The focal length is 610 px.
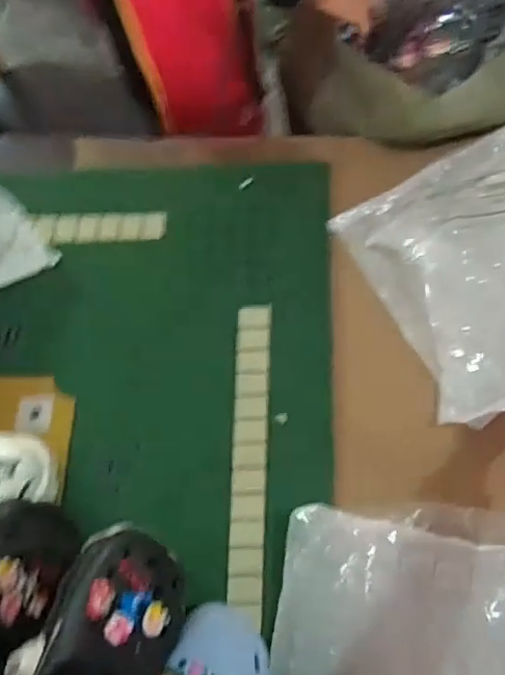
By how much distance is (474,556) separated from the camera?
58.5 cm

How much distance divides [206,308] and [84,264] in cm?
17.4

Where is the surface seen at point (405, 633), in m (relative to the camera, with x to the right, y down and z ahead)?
(0.159, 0.307, 0.578)

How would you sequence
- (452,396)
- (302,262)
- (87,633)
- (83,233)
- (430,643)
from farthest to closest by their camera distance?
(83,233), (302,262), (452,396), (430,643), (87,633)

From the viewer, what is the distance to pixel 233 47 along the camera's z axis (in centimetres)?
95.6

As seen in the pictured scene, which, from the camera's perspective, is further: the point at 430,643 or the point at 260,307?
the point at 260,307

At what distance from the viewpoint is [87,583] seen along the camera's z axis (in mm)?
508

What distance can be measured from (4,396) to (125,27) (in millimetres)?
509

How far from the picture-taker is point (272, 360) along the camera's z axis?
2.466ft

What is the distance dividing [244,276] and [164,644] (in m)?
0.463

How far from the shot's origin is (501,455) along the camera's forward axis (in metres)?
0.677

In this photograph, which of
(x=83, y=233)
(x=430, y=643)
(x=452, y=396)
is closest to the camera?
(x=430, y=643)

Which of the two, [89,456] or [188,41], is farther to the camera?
[188,41]

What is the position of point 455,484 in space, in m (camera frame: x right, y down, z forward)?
(0.243, 0.175, 0.689)

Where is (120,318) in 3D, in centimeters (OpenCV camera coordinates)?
(-17.0, -1.8, 82.4)

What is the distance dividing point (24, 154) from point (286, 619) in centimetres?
74.3

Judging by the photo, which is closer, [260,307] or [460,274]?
[460,274]

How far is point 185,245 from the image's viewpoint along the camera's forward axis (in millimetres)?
858

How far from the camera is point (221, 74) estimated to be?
966 millimetres

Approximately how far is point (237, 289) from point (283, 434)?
20.9 cm

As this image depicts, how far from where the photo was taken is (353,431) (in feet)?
2.458

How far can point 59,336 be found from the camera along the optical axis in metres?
0.836

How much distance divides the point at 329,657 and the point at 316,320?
1.289 ft
